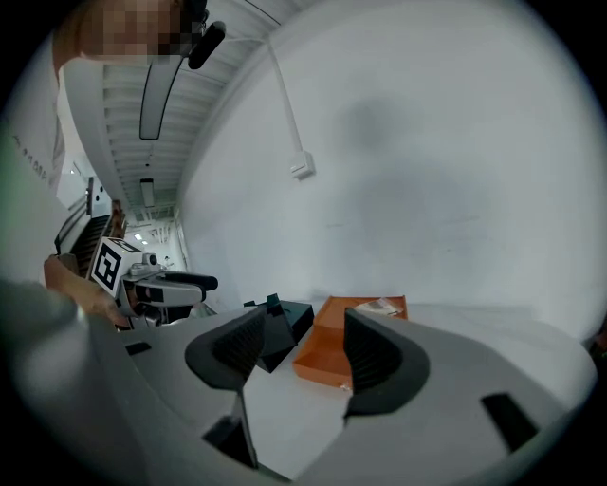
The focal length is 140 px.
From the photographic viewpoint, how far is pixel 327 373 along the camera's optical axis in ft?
0.711

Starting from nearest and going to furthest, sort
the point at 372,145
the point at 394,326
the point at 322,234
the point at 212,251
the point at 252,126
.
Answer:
the point at 394,326 → the point at 372,145 → the point at 322,234 → the point at 252,126 → the point at 212,251

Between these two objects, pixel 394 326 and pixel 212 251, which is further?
pixel 212 251

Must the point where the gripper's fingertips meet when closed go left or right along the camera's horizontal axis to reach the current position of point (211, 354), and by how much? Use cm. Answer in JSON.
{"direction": "left", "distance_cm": 2.8}

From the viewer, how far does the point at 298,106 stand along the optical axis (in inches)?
19.60

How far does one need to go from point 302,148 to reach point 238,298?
1300mm

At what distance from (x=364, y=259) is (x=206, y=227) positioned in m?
1.609

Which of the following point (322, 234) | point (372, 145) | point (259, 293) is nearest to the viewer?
point (372, 145)

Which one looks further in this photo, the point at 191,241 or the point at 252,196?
the point at 191,241

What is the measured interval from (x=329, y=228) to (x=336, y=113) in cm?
43.8

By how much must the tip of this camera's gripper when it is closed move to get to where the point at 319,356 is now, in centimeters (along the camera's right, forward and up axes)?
(4.3, 20.2, -24.0)

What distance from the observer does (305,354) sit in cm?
30.2

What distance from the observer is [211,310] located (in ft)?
7.266

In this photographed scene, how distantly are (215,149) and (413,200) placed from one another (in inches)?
56.62

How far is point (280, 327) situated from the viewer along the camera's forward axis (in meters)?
0.366

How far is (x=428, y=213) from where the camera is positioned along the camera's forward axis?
336mm

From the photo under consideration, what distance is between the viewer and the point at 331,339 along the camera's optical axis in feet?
1.129

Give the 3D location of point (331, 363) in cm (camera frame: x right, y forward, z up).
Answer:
(6.4, 28.1, -29.1)

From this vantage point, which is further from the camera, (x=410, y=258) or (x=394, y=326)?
(x=410, y=258)

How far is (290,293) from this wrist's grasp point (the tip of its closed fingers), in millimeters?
689

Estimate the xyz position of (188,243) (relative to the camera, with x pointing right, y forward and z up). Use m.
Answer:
(-2.216, 2.305, -0.044)

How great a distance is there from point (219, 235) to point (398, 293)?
1.357 m

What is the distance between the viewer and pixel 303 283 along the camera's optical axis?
2.230 feet

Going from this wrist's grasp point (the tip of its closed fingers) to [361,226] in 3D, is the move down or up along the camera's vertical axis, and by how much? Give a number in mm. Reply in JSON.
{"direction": "up", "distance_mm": 103}

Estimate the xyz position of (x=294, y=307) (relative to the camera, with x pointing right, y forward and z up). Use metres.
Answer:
(-0.036, 0.478, -0.231)

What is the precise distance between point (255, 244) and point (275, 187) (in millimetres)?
374

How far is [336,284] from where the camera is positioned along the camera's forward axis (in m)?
0.569
